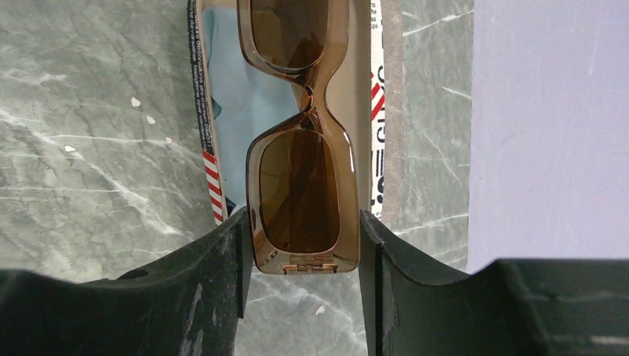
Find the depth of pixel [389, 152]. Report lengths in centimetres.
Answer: approximately 23.8 centimetres
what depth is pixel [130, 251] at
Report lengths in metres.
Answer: approximately 0.169 metres
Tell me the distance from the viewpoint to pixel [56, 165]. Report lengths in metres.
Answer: approximately 0.143 metres
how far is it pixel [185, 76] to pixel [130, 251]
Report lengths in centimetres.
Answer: approximately 9.8 centimetres
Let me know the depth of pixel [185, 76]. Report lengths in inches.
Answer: approximately 6.7 inches
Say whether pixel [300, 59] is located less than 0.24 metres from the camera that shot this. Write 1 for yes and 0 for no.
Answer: 1
